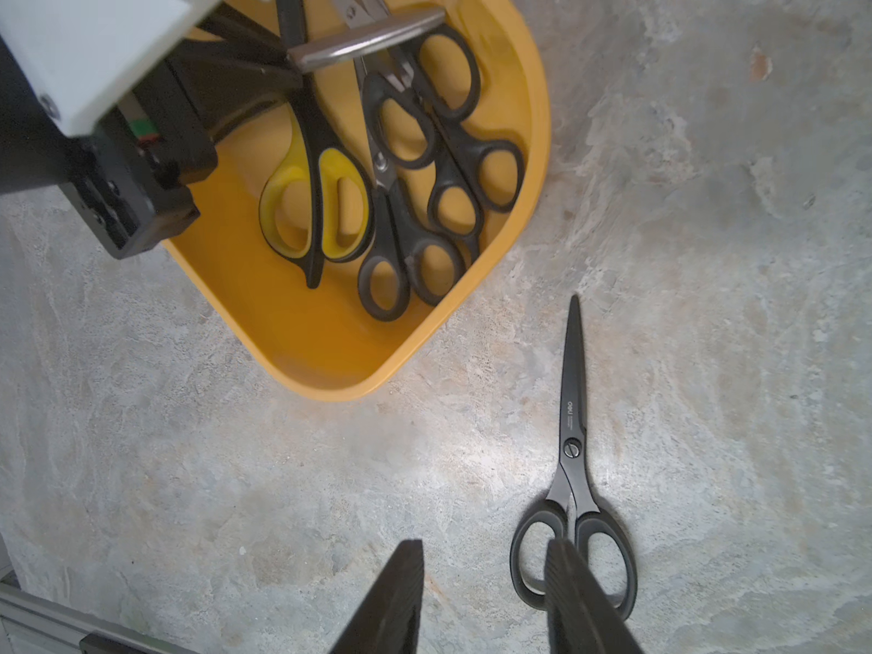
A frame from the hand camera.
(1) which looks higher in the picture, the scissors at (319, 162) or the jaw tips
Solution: the scissors at (319, 162)
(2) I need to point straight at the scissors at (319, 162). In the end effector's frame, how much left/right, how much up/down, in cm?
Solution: left by 9.1 and up by 8.1
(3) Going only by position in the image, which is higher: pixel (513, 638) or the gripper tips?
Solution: the gripper tips
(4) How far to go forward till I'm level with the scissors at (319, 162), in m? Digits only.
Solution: 0.157
